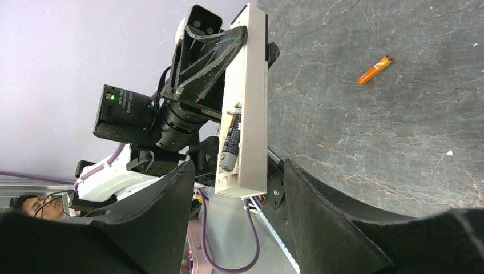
[request] Is the tool tip left of the small orange cylindrical battery at (385, 61)?
[reply] Yes.
[request] State the lateral offset of the dark labelled battery at (229, 155) with respect to the gripper tips.
[reply] Left by 0.6 centimetres.
